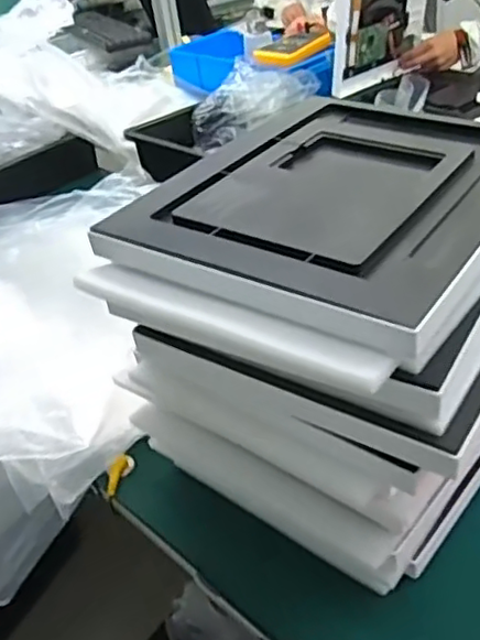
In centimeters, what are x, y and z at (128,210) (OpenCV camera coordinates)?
(-8.0, -8.0, 50.3)

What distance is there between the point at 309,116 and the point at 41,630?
113.5 centimetres

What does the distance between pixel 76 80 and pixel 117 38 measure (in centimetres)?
65.4

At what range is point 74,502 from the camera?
2.046ft

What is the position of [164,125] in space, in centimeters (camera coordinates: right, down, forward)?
(-12.5, -32.9, 114.5)

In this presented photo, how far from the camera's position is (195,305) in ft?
1.464

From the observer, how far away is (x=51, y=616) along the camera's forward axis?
1.376 m

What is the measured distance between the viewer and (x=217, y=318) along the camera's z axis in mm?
443

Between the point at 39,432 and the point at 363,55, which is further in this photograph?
the point at 363,55

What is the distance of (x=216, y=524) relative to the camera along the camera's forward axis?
1.917 ft

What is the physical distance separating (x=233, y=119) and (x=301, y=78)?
153 mm

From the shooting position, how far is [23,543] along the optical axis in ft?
2.203

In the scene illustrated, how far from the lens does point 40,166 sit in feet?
3.625

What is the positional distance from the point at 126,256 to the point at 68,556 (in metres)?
1.112

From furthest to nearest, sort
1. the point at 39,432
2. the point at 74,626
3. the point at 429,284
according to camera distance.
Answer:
the point at 74,626 → the point at 39,432 → the point at 429,284

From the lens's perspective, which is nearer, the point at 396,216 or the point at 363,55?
the point at 396,216

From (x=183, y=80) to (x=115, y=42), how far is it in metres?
0.314

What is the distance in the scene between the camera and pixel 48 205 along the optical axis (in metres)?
0.867

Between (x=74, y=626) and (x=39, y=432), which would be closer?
(x=39, y=432)

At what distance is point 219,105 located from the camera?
43.65 inches

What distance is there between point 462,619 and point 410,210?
286 millimetres

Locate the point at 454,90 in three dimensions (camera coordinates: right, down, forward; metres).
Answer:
(0.419, -0.450, 1.279)

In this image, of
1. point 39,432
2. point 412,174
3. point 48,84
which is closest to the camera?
point 412,174
